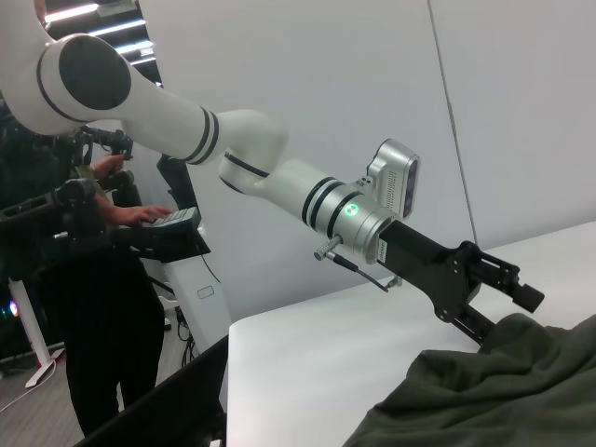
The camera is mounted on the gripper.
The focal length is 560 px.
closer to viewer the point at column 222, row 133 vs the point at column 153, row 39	the point at column 222, row 133
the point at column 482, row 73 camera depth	0.838 metres
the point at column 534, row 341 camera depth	0.490 metres
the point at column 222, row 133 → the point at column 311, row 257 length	0.318 metres
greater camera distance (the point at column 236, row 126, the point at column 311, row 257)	the point at column 311, row 257
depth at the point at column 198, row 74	0.800 metres
